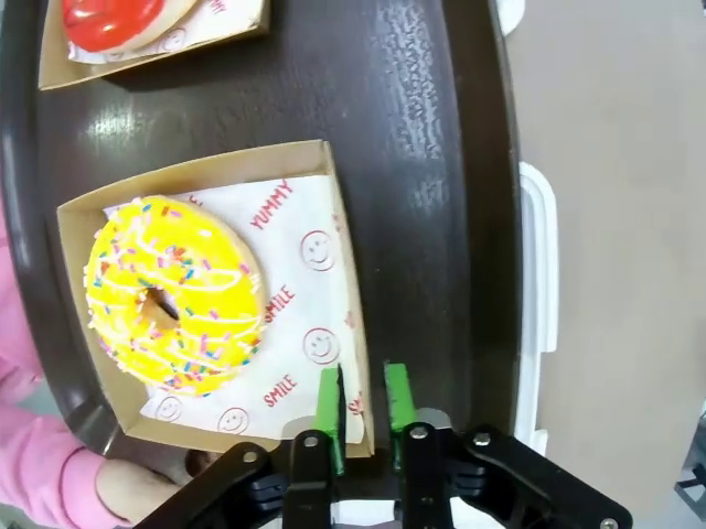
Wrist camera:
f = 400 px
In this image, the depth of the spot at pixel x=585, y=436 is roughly 38.6 cm.
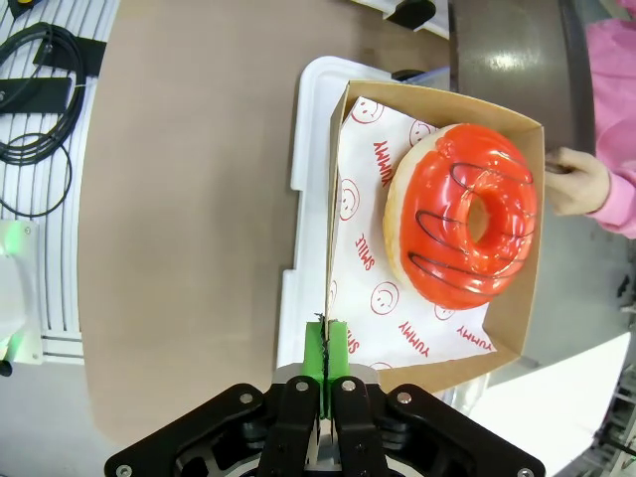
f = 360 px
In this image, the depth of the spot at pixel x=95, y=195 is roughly 36.0 cm.
